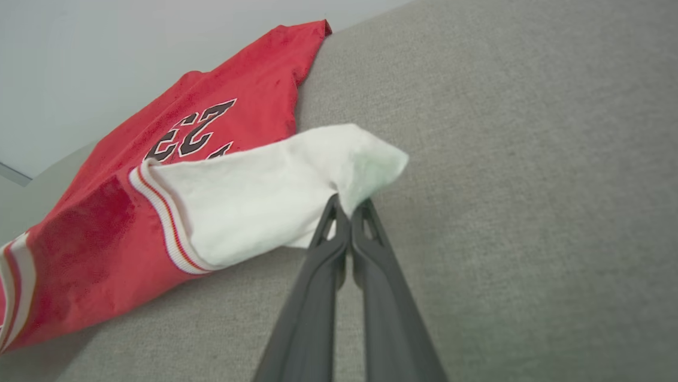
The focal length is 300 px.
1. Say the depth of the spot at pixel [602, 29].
0.185 m
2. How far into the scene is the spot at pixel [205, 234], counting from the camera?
0.138 m
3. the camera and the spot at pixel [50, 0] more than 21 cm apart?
yes
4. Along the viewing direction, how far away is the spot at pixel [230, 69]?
0.376 m
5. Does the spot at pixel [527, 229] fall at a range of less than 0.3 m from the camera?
yes
